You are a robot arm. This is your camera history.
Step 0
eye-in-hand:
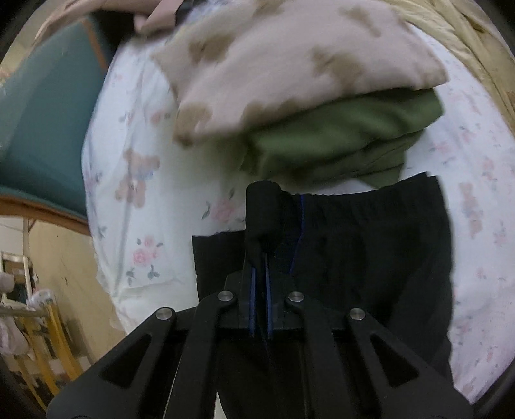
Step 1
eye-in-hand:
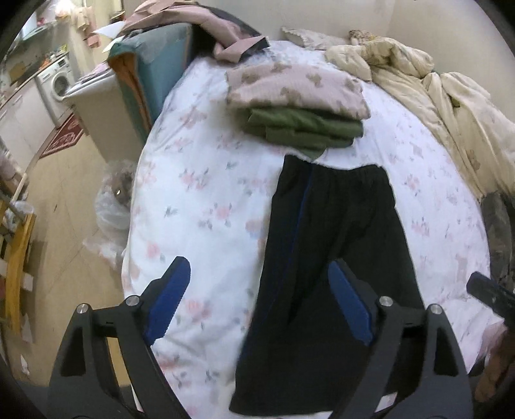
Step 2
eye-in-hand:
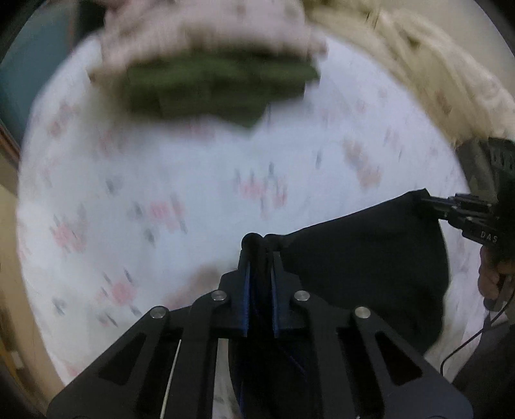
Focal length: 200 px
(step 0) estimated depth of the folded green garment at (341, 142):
124 millimetres
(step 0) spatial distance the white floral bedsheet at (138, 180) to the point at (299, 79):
179 millimetres
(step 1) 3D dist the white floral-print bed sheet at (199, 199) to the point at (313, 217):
166 millimetres
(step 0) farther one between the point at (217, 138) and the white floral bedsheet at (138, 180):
the white floral bedsheet at (138, 180)
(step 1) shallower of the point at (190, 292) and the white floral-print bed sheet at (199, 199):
the point at (190, 292)
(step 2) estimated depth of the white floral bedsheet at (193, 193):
164 millimetres
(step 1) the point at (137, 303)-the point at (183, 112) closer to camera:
the point at (137, 303)
